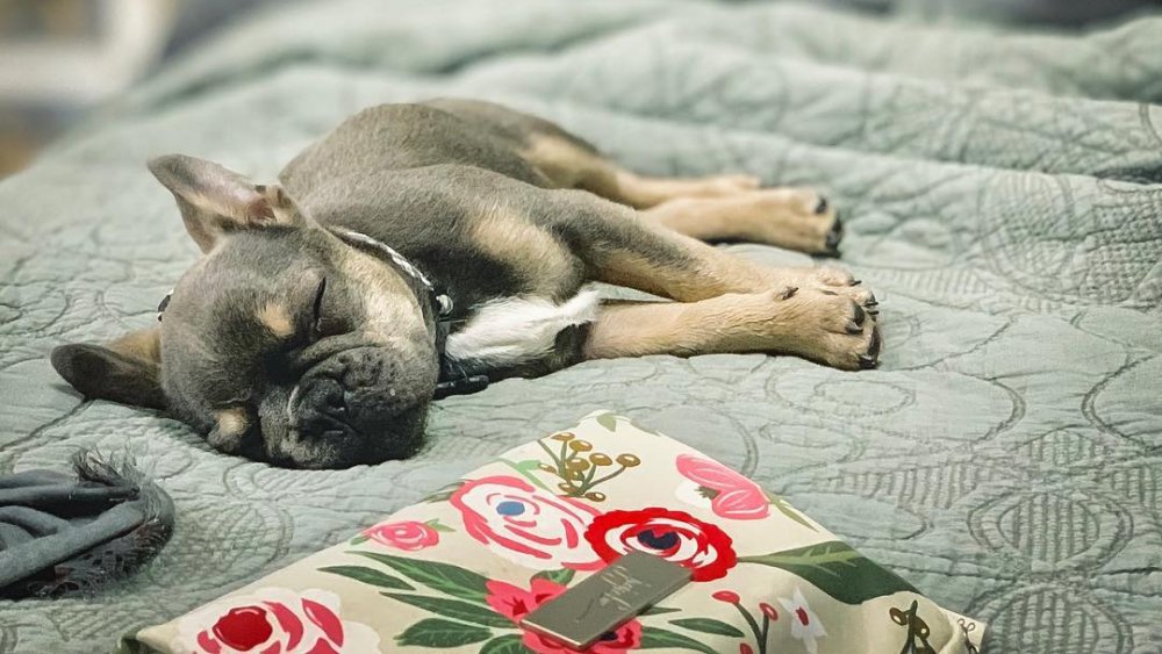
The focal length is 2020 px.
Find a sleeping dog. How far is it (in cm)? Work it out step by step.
Position in the image: (453, 280)
Opposite edges: (52, 356), (837, 239)
Span in pixels = sqrt((837 - 52)^2 + (356 - 239)^2) = 794 px
True span: about 36.0 cm
Depth = focal length * true span / span in pixels = 2020 * 36.0 / 794 = 91.6 cm
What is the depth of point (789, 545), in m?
0.75
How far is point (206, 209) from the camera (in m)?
0.89
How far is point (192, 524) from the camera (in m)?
0.79
